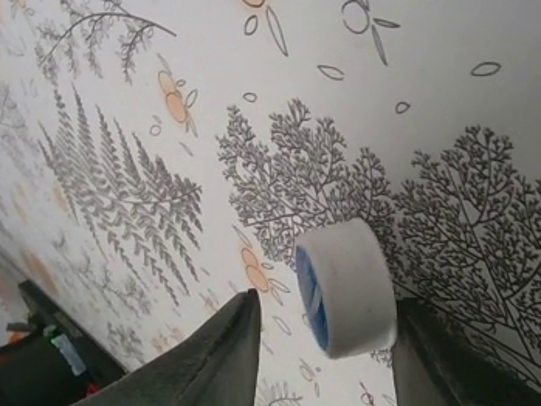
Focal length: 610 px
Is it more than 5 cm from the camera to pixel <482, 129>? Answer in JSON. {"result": true}
